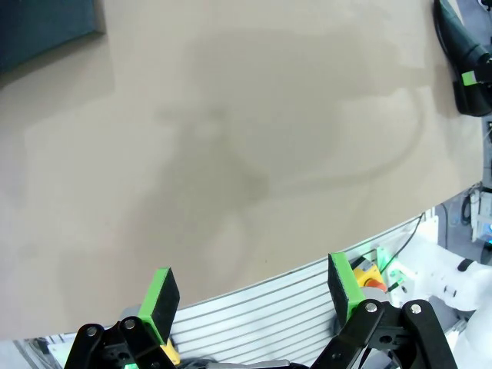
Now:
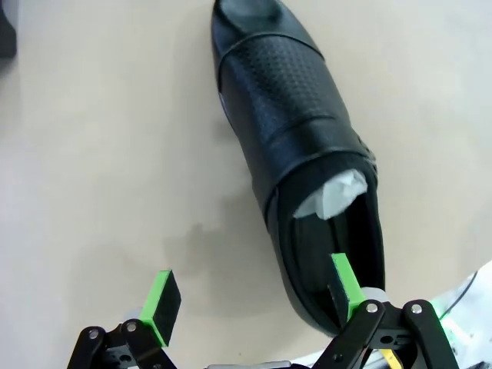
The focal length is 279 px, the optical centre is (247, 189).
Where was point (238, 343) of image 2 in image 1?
[267, 254]
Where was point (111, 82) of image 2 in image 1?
[197, 74]
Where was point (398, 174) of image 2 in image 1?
[362, 147]
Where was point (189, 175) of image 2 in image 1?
[247, 139]
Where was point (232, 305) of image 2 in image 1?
[266, 225]
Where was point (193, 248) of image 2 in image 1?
[245, 186]
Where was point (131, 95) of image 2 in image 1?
[212, 86]
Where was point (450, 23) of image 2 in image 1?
[403, 55]
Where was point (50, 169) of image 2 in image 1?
[142, 130]
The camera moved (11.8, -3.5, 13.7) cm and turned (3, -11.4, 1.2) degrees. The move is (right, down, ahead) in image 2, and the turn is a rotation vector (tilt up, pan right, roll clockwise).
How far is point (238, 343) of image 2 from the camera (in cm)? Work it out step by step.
Match in image 1: (267, 254)
Lens distortion: too large to triangulate
Estimated depth: about 24.4 cm
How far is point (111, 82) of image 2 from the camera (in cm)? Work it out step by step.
Match in image 1: (197, 74)
Lens distortion: too large to triangulate
Estimated depth: about 20.7 cm
